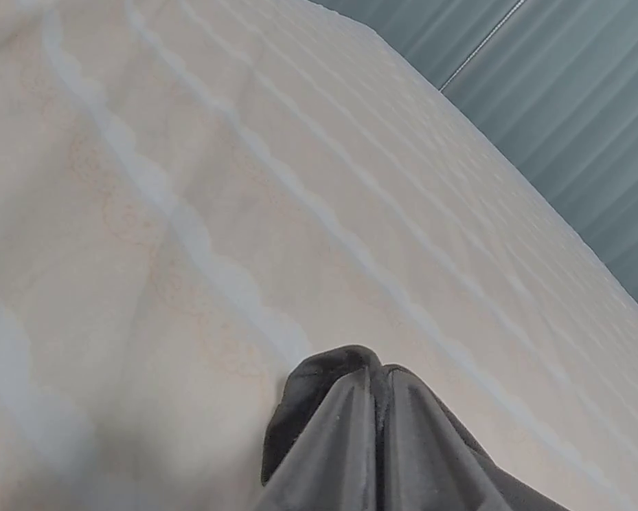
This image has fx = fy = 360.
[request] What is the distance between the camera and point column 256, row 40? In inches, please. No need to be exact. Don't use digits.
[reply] Twelve inches
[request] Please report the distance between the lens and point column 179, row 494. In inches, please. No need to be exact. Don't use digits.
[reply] Three inches
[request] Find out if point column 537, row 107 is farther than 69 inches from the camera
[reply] Nope
